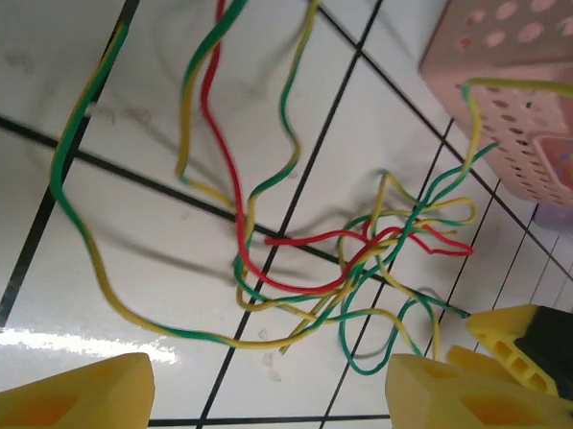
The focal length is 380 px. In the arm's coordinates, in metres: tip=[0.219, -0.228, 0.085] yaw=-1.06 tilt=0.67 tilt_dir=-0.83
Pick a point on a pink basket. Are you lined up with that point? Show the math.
Pink basket: pixel (492, 38)
Where the gripper would land if lowered straight down: (152, 270)
Offset right in the picture ≈ 0.163 m
Offset up in the picture ≈ 0.093 m
Picture right, in the arm's axes = (cos(yaw), sin(yaw)) = (cos(-1.06), sin(-1.06)) = (0.489, -0.872)
Picture up, in the arm's axes = (-sin(yaw), cos(yaw)) = (0.872, 0.489)
Move = offset right × picture right + offset up × picture up = 0.163 × (0.489, -0.872) + 0.093 × (0.872, 0.489) = (0.161, -0.097) m
Target = tip + move = (0.219, -0.228) + (0.161, -0.097) = (0.380, -0.325) m
Distance to move = √(0.161² + (-0.097)²) = 0.188 m
Lined up (within 0.02 m)? 0.188 ≥ 0.02, so no
